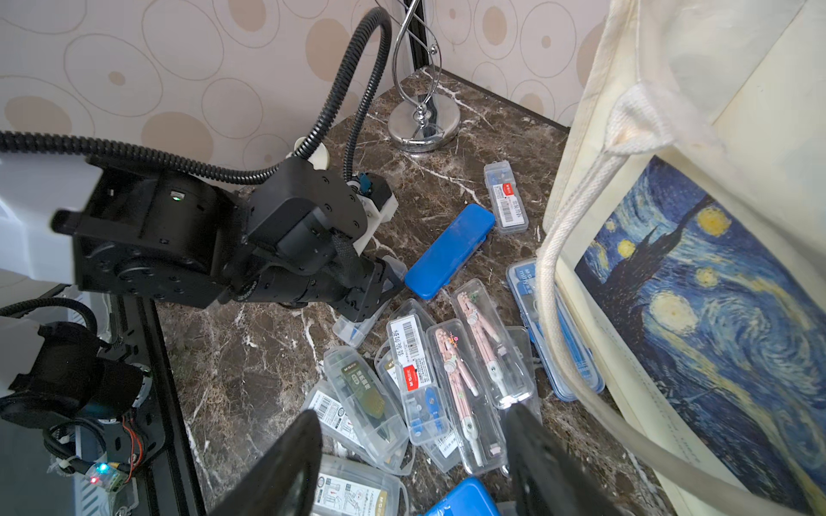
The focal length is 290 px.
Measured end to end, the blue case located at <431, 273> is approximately 15.9 cm.
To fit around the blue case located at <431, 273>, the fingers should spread 5.2 cm.
